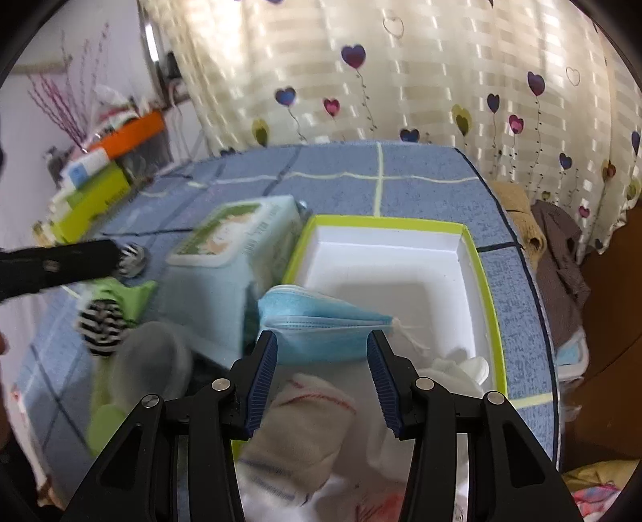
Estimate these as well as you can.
Along the viewing direction, how far away is the surface at (152, 275) in millimetres? A rough figure will do. Answer: 269 millimetres
Any idea how far the surface at (168, 383) is from the surface at (339, 282) in millimetres? A rough figure will do. Answer: 160 millimetres
The surface at (495, 353) is how far from the camera in millimetres? A rough figure will do. Answer: 124 millimetres
Say the depth of the surface at (339, 282). Report lengths in millimetres. A rough figure will do. Answer: 219 millimetres
is the surface at (353, 446) closer than 70 millimetres to the camera
Yes or no? Answer: No
Depth to the surface at (227, 350), please. Report lengths in millimetres. A rough figure will do. Answer: 148 millimetres
How do the surface at (478, 285) and the surface at (168, 383) compare, which is closer to the camera? Answer: The surface at (168, 383)
